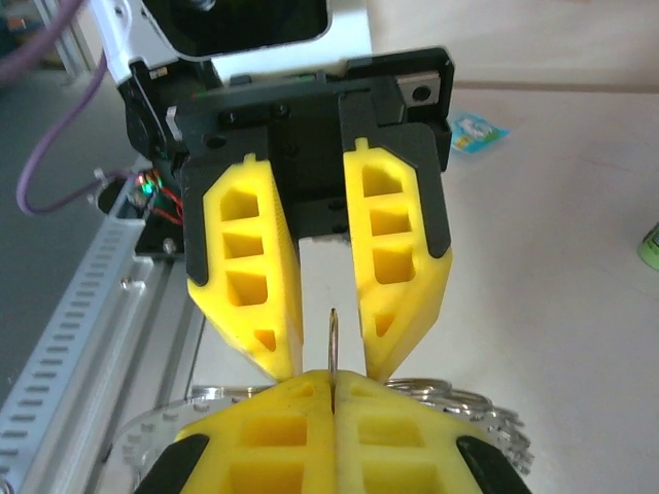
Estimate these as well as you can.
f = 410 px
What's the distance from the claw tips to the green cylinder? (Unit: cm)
42.9 cm.

